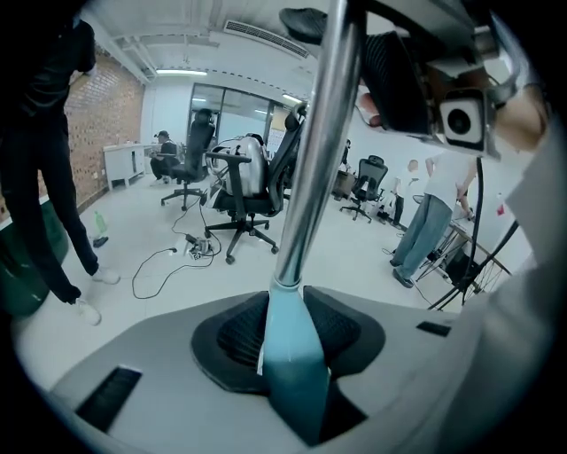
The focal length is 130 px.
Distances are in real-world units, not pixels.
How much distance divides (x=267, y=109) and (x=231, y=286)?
5.267 m

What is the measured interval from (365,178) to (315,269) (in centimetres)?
201.1

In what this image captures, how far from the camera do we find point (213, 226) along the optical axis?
1.087 metres

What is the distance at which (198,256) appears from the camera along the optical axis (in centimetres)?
86.5

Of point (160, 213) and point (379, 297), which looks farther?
point (160, 213)

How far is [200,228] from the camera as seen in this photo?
46.63 inches

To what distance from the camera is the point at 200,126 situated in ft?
3.566

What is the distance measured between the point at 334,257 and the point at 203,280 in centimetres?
114.1

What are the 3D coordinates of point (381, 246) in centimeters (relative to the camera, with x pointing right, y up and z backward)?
(139.4, -32.5, -169.1)

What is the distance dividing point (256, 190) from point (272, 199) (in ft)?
0.488

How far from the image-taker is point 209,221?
1312mm

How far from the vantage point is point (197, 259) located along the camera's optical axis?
865 mm

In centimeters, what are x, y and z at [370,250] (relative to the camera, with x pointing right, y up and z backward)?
(109.1, -34.3, -152.8)

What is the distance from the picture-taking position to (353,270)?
3.768 ft

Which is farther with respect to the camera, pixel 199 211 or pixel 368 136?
pixel 368 136

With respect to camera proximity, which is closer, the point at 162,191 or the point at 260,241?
the point at 260,241

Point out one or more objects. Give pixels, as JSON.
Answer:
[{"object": "metal pole", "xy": [312, 168]}, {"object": "teal sleeve", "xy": [291, 355]}]

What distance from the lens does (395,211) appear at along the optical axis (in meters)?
2.611
